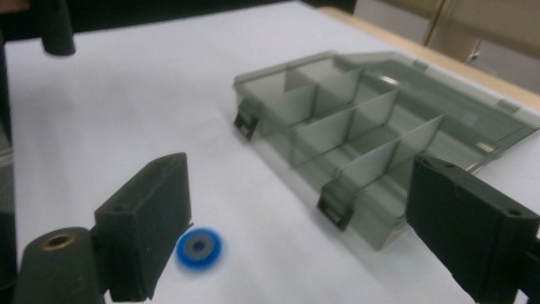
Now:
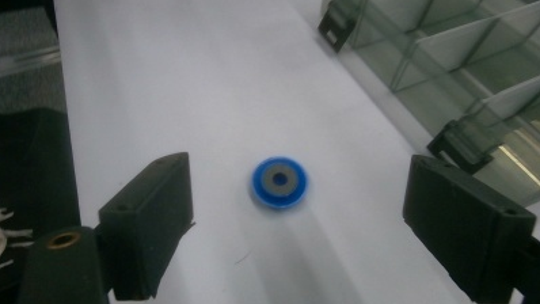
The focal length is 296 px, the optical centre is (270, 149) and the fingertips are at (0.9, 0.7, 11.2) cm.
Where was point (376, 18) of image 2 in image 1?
[269, 116]
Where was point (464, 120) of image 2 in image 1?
[331, 183]
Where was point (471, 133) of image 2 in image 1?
[337, 192]
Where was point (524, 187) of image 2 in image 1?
[379, 230]
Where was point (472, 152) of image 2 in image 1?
[340, 207]
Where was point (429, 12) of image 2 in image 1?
[316, 107]
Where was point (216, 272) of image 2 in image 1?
out of view
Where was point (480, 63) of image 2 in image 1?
[358, 139]
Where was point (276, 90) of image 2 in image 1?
[199, 174]
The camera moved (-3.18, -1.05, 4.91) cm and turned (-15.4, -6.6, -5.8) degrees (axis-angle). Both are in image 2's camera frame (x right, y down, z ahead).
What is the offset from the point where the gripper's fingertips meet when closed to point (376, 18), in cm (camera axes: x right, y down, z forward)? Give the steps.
Match in image 1: (269, 116)
Lens distortion: small
Corrected for the turn = (269, 116) rotated by (15.4, 6.6, 5.8) degrees = (312, 32)
Parallax in x = 312 − 376 = -64 px
Pixels from centre = 312 − 270 = 42 px
Depth = (focal length × move right − pixels from centre × move ahead) ÷ parallax = (296 × (-3.18) − 42 × 4.91) ÷ (-64) = (-941.28 − 206.22) ÷ (-64) = -1147.5 ÷ (-64) = 17.9 cm
Right of the camera = (x − centre x) × depth ÷ focal length = (376 − 270) × 17.9 ÷ 296 = 6.4 cm
Down from the camera = (y − centre y) × depth ÷ focal length = (18 − 149) × 17.9 ÷ 296 = -7.9 cm
Offset = (right, down, depth) − fingertips = (6.4, -7.9, 17.9) − (0.9, 0.7, 11.2) = (5.5, -8.6, 6.7) cm
Would the fingertips close on that exact spot? no
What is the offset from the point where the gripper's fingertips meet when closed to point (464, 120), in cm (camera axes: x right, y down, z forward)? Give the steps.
Match in image 1: (331, 183)
Lens distortion: small
Corrected for the turn = (331, 183) rotated by (15.4, 6.6, 5.8) degrees = (368, 111)
Parallax in x = 368 − 464 = -96 px
Pixels from centre = 368 − 270 = 98 px
Depth = (focal length × move right − pixels from centre × move ahead) ÷ parallax = (296 × (-3.18) − 98 × 4.91) ÷ (-96) = (-941.28 − 481.18) ÷ (-96) = -1422.46 ÷ (-96) = 14.8 cm
Right of the camera = (x − centre x) × depth ÷ focal length = (464 − 270) × 14.8 ÷ 296 = 9.7 cm
Down from the camera = (y − centre y) × depth ÷ focal length = (120 − 149) × 14.8 ÷ 296 = -1.5 cm
Offset = (right, down, depth) − fingertips = (9.7, -1.5, 14.8) − (0.9, 0.7, 11.2) = (8.8, -2.2, 3.6) cm
Would the fingertips close on that exact spot? no
